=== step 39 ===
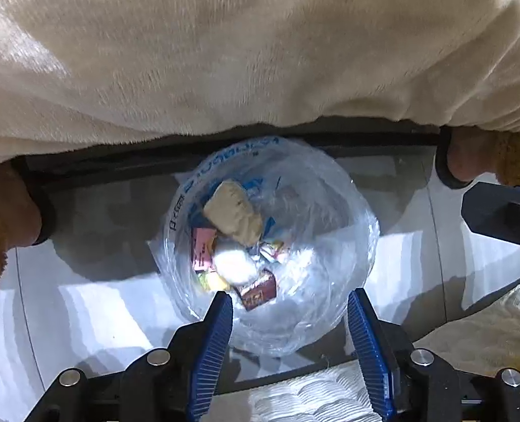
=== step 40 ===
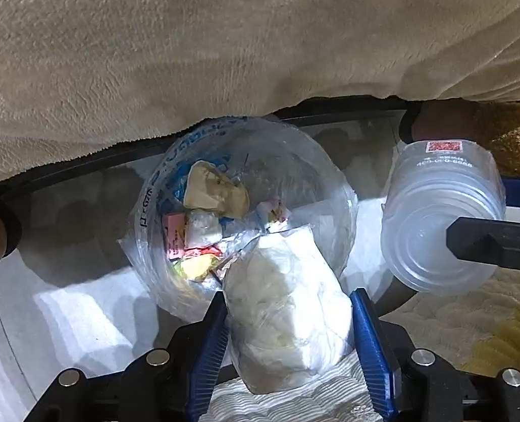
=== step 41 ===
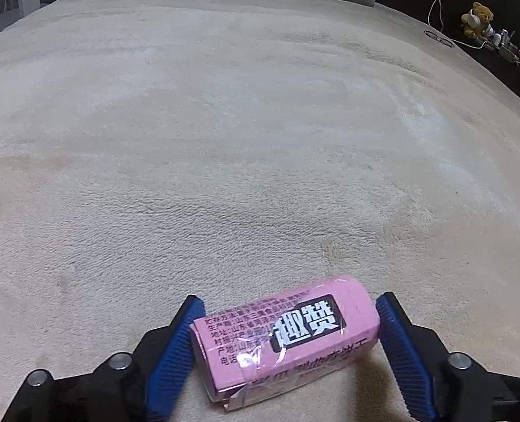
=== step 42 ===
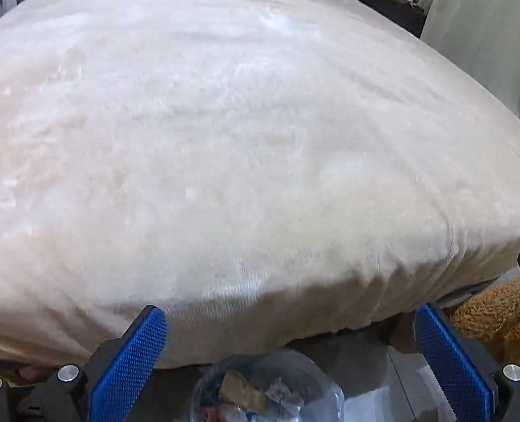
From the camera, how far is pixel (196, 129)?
284mm.

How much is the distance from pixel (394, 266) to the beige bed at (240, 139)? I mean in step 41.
114mm.

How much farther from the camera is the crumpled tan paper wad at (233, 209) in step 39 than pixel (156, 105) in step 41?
249mm.

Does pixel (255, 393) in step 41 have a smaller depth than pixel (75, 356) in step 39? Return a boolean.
True

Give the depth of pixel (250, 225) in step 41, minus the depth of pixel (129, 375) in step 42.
62mm.

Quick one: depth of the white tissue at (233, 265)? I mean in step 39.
448mm.

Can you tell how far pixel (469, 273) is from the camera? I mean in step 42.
336mm.

